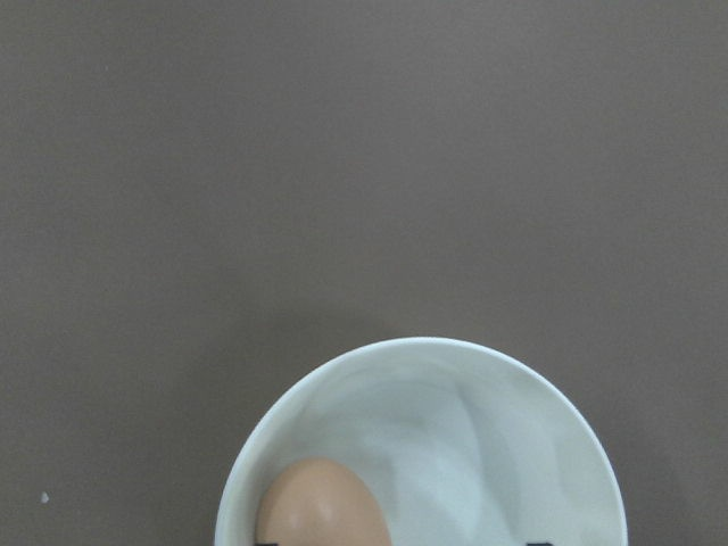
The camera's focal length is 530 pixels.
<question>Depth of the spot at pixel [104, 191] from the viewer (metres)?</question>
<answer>0.204 metres</answer>
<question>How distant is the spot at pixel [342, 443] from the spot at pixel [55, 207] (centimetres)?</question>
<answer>14.1 centimetres</answer>
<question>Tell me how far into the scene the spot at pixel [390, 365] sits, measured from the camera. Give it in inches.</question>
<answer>7.1 inches</answer>
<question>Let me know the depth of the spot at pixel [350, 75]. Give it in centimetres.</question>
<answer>21.4 centimetres</answer>
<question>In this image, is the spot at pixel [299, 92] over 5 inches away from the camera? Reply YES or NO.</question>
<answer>YES</answer>
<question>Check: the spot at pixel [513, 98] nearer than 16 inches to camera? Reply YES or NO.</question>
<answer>YES</answer>
